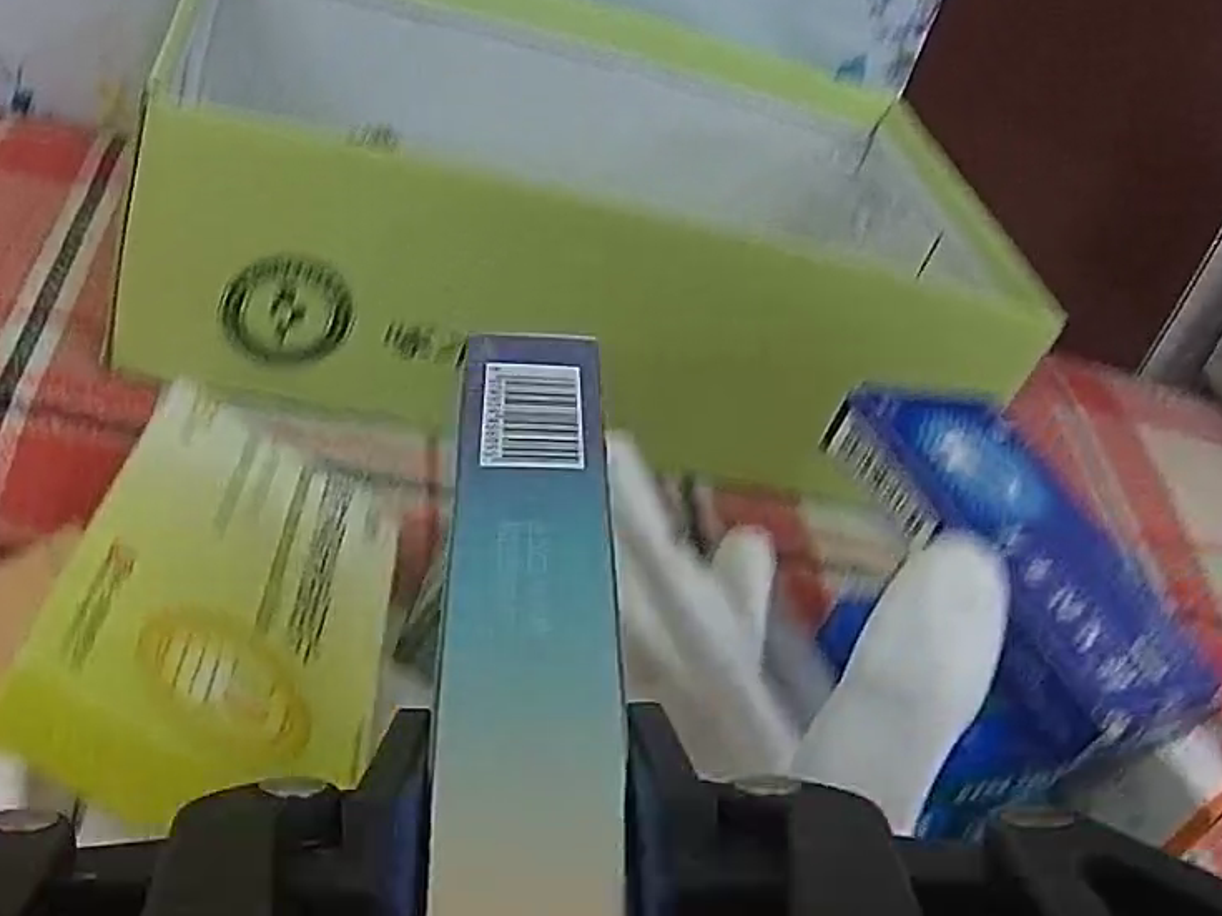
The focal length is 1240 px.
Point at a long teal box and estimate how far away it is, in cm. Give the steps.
Location: (526, 622)
Edges: (434, 706), (625, 706)
Apparent size = 625 - 434 = 191 px
Real size ≈ 1.9 cm
Depth = focal length × real size / apparent size = 1240 × 1.9 / 191 = 12.3 cm
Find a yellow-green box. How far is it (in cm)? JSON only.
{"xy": [202, 622], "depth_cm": 22.1}
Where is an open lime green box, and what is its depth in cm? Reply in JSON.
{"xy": [551, 240], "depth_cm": 32.0}
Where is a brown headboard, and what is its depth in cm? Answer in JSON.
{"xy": [1116, 57], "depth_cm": 48.8}
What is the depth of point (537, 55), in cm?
44.6
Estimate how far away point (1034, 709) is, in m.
0.24
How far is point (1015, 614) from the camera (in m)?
0.25
